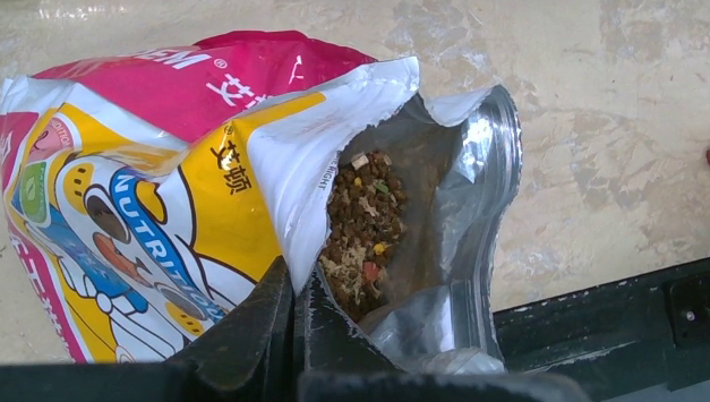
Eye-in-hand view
Give the 3D distance separating the spot at pixel x=93, y=129 and the spot at pixel x=71, y=76.
(A) 1.5 centimetres (B) 8.4 centimetres (C) 4.7 centimetres (D) 2.6 centimetres
-> (C)
Give the 3D distance separating the spot at pixel x=368, y=9 and the spot at pixel x=408, y=7.
(A) 7.1 centimetres (B) 3.7 centimetres
-> (B)
Give the 3D distance separating the spot at pixel x=467, y=13 and the spot at pixel x=604, y=30.
(A) 8.0 centimetres (B) 14.8 centimetres
-> (B)
How far off is the spot at pixel x=93, y=129 from whoever took this picture?
(A) 52.2 centimetres (B) 29.4 centimetres
-> (B)
Please tell me the depth of the spot at pixel x=665, y=181 as seen from the camera.
(A) 110.0 centimetres (B) 24.5 centimetres (C) 11.6 centimetres (D) 51.9 centimetres
-> (D)
Please report the distance between the lens and the spot at pixel x=71, y=76.
(A) 18.7 centimetres (B) 30.8 centimetres (C) 11.3 centimetres
-> (B)
What's the range from the camera to the spot at pixel x=467, y=13?
(A) 45.3 centimetres (B) 20.9 centimetres
-> (A)
How far from the camera would you say the spot at pixel x=604, y=30 is?
(A) 49.1 centimetres (B) 25.5 centimetres
-> (A)
